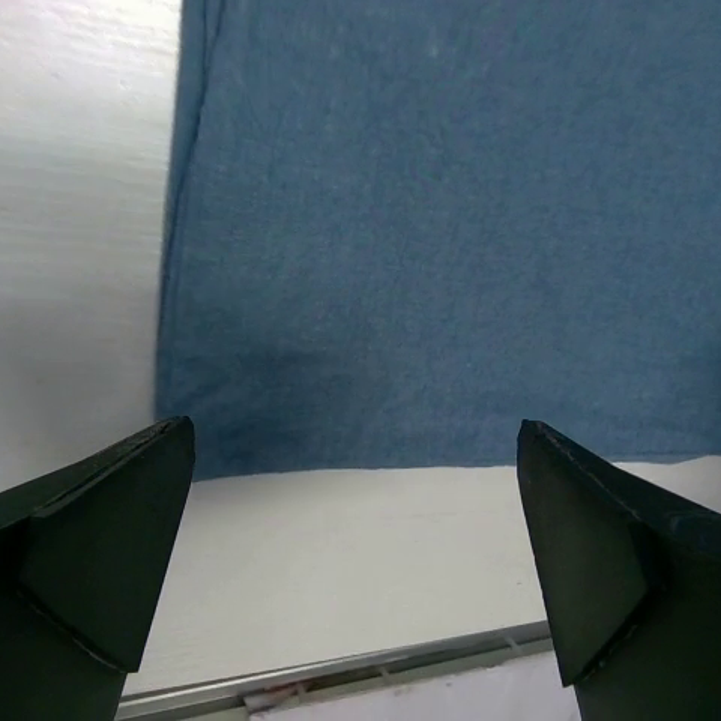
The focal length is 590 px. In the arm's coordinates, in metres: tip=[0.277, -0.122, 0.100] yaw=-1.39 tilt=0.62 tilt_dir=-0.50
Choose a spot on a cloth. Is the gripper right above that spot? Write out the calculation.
Cloth: pixel (463, 218)
Spot straight below the gripper: (264, 323)
Offset right in the picture ≈ 0.082 m
Offset up in the picture ≈ 0.035 m
Picture right, in the arm's axes = (cos(yaw), sin(yaw)) = (cos(-1.39), sin(-1.39)) = (0.180, -0.984)
Picture up, in the arm's axes = (-sin(yaw), cos(yaw)) = (0.984, 0.180)
Move = offset right × picture right + offset up × picture up = 0.082 × (0.180, -0.984) + 0.035 × (0.984, 0.180) = (0.049, -0.074) m
New position = tip + move = (0.277, -0.122) + (0.049, -0.074) = (0.326, -0.196) m
Length of the move = √(0.049² + (-0.074)²) = 0.089 m
Lined up (within 0.02 m)? 0.089 ≥ 0.02, so no
